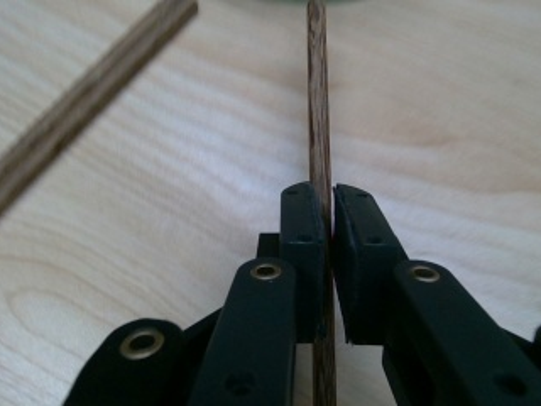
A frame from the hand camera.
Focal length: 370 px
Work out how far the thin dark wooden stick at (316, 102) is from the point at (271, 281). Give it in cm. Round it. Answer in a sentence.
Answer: The actual distance between the thin dark wooden stick at (316, 102) and the point at (271, 281) is close to 7 cm.
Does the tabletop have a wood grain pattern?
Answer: Yes, the pale surface shows a wood grain pattern.
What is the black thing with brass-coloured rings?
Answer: It is a gripper with two fingers.
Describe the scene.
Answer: A black gripper reaches in from the bottom of the view, with its two fingers on either side of a thin brown wooden stick. Another brown stick lies diagonally at the upper left. The surface below is pale wood grain, and a bit of something greenish shows at the top edge.
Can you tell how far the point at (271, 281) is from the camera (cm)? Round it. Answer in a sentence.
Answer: From where the picture was taken, the point at (271, 281) is about 7 cm away.
